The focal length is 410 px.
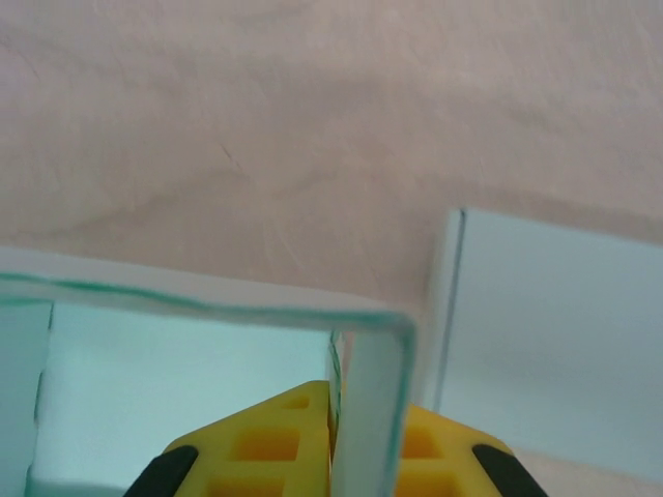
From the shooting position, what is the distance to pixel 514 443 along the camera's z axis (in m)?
0.17

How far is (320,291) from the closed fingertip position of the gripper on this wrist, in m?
0.13

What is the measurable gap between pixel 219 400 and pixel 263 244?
0.288 ft

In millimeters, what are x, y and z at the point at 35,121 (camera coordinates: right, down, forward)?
(-193, -85, 267)

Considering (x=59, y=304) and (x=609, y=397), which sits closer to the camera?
(x=609, y=397)

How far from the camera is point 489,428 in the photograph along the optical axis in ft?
0.56

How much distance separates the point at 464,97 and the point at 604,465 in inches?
8.35

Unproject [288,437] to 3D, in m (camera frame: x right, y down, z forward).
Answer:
(-0.007, 0.033, 0.070)

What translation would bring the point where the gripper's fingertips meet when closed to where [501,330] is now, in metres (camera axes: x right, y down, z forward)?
(0.077, 0.001, 0.088)

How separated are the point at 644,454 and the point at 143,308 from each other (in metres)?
0.24

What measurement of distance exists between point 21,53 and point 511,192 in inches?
13.50

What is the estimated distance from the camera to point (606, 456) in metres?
0.17

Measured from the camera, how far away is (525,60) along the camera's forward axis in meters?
0.27

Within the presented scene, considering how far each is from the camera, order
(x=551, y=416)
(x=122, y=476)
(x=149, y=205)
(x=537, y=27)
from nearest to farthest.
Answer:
(x=551, y=416), (x=122, y=476), (x=149, y=205), (x=537, y=27)

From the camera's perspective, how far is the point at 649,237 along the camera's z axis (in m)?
0.23

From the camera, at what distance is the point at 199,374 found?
0.686ft

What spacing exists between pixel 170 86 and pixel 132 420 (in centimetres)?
20.8

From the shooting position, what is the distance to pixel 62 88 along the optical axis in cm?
27.4

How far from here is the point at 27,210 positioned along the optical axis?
249mm

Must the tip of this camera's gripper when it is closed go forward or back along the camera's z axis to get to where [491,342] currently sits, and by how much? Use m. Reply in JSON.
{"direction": "forward", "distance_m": 0.087}

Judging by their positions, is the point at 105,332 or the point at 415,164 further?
the point at 415,164

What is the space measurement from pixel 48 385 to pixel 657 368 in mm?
290

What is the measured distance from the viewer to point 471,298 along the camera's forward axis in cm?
18.5

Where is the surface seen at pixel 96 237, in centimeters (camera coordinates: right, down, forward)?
(-13.8, -0.7, 24.3)

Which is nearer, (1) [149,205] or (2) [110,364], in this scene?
(2) [110,364]

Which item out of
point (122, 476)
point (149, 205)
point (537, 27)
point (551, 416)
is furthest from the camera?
point (537, 27)

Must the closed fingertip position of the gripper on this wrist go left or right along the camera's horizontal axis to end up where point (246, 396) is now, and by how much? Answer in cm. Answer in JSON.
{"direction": "left", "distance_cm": 4.3}
